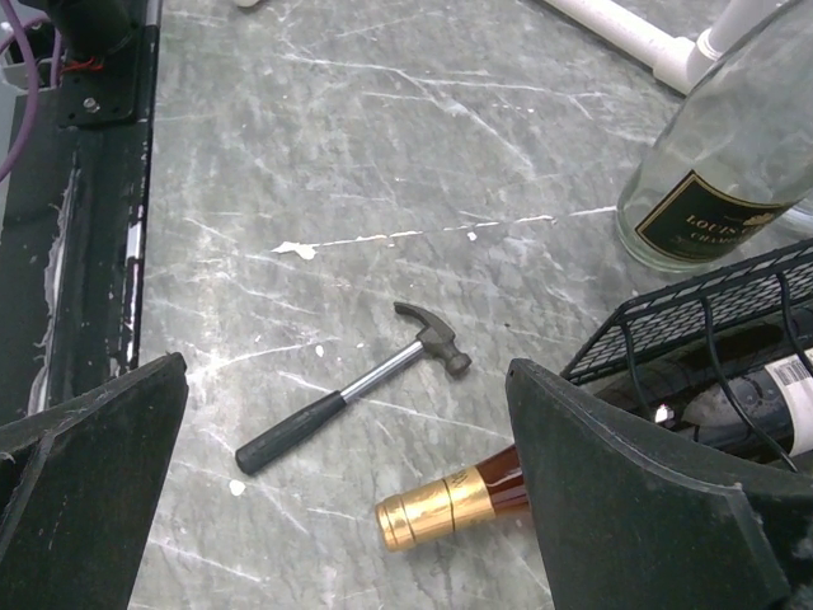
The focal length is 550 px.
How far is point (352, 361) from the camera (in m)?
0.39
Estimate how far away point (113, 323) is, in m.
0.41
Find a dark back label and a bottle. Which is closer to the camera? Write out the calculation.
Dark back label: at (700, 223), depth ≈ 32.1 cm
Bottle: at (783, 113), depth ≈ 25.8 cm
Depths: 25.8 < 32.1
Closer to the camera: bottle
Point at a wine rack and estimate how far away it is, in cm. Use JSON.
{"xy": [723, 299], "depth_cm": 26.9}
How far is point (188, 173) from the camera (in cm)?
46.0
